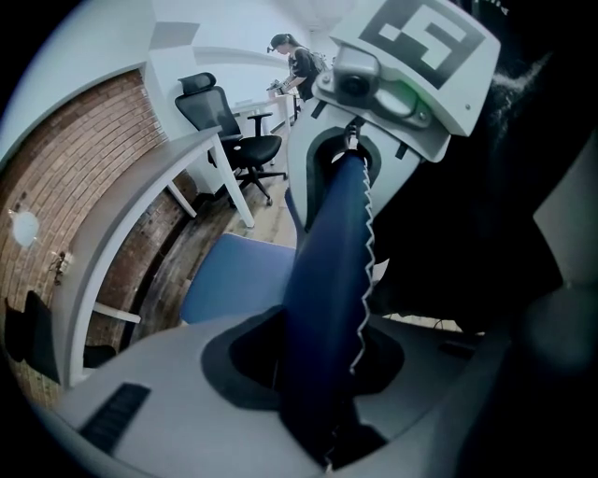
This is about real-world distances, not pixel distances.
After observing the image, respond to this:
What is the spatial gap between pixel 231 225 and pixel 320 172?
1.175 m

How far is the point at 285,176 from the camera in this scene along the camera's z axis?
144.6 centimetres

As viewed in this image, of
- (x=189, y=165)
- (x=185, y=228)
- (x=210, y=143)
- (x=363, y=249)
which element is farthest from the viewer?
(x=185, y=228)

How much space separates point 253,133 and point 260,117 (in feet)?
2.635

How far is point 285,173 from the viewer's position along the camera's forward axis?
4.592 ft

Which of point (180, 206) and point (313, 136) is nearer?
point (313, 136)

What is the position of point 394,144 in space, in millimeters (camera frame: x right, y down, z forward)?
(69, -68, 79)

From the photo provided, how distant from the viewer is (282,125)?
8.619ft

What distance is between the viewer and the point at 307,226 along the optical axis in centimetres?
12.8

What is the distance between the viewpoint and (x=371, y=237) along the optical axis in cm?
8.3

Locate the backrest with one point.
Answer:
(328,279)

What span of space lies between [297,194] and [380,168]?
0.224 feet

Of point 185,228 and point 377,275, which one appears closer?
point 377,275

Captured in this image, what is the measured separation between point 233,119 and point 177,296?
1542 millimetres

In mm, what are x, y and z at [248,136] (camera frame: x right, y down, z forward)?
(-676, -1337, 1554)

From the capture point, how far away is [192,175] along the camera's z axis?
110.2cm

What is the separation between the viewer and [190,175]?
1097mm

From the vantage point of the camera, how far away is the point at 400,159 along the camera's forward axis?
0.081m
